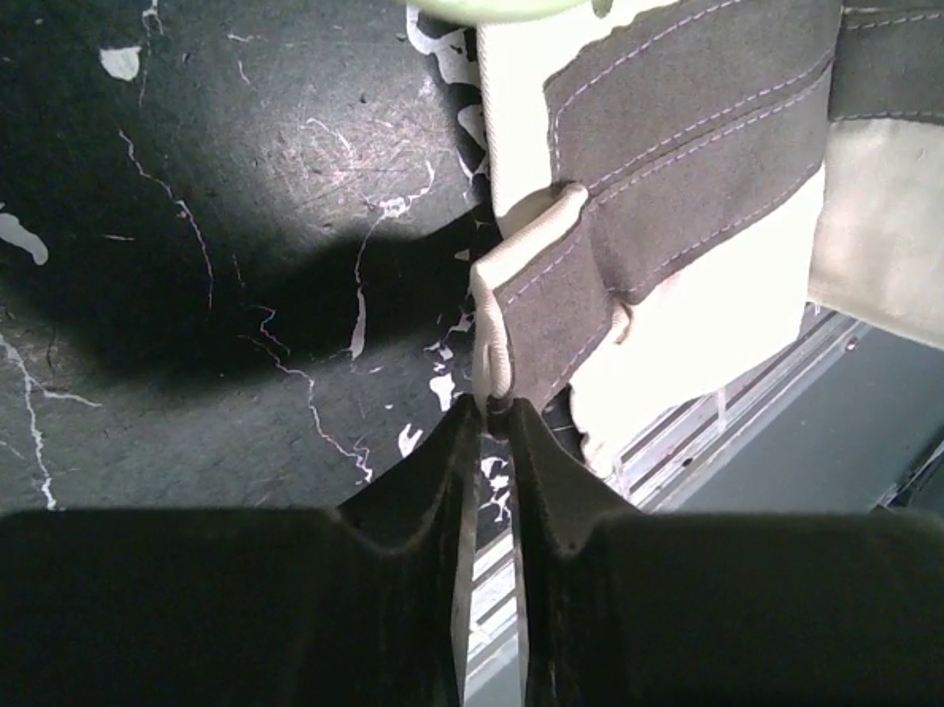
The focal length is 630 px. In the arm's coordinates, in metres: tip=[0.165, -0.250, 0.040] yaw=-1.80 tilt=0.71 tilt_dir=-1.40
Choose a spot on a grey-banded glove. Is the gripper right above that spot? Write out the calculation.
Grey-banded glove: at (684, 151)
Where the gripper would land: (426, 351)
Offset right in the picture ≈ 0.079 m
Offset up in the picture ≈ 0.042 m
Picture right, in the arm's axes = (cos(yaw), sin(yaw)) = (cos(-1.80), sin(-1.80)) = (-0.227, -0.974)
Picture up, in the arm's axes = (-sin(yaw), cos(yaw)) = (0.974, -0.227)
Move = offset right × picture right + offset up × picture up = 0.079 × (-0.227, -0.974) + 0.042 × (0.974, -0.227) = (0.023, -0.086) m
New position = tip + move = (0.165, -0.250) + (0.023, -0.086) = (0.188, -0.336) m
Distance to move = √(0.023² + (-0.086)²) = 0.089 m
Lined up (within 0.02 m)? 0.089 ≥ 0.02, so no
